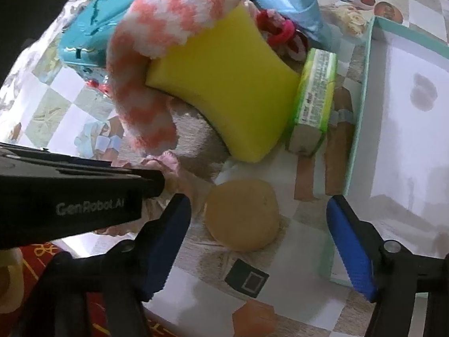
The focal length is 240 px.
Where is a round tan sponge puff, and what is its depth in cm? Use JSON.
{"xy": [241, 214], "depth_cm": 14.8}
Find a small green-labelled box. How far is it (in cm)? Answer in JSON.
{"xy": [312, 99], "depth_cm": 14.5}
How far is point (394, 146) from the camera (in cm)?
17.5
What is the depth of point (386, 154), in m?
0.172
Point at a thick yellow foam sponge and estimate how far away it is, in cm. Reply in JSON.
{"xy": [228, 79], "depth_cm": 13.3}
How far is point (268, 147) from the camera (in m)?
0.159
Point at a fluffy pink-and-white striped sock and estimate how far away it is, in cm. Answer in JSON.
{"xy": [165, 27], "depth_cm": 10.3}
